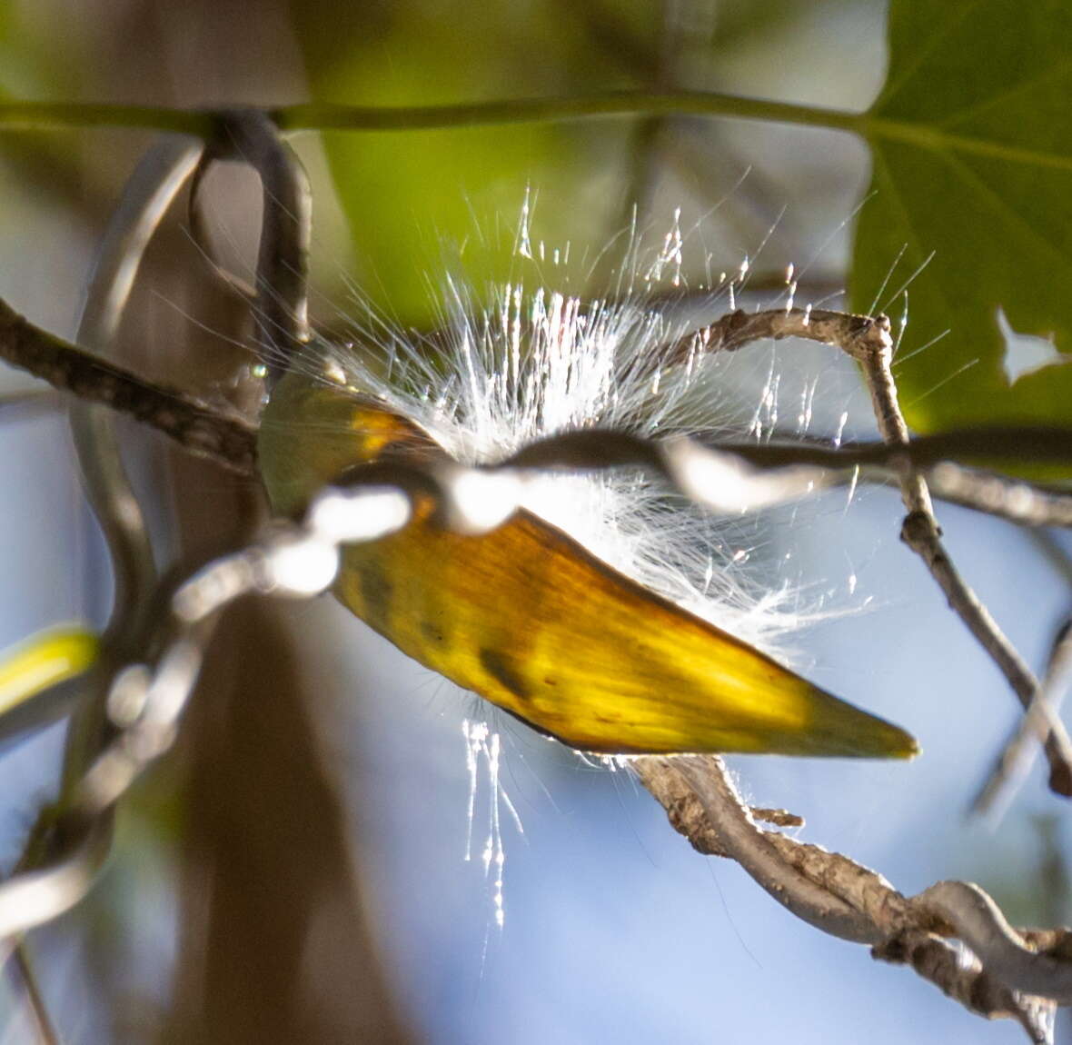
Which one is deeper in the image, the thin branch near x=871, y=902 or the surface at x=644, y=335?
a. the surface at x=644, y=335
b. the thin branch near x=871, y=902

a

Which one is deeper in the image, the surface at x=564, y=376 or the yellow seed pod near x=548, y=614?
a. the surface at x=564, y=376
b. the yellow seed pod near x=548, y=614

a

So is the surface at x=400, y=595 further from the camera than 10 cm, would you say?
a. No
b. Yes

b

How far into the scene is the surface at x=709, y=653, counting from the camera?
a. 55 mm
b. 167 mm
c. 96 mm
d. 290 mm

b

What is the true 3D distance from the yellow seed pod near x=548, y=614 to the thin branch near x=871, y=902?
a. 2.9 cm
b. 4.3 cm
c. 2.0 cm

b

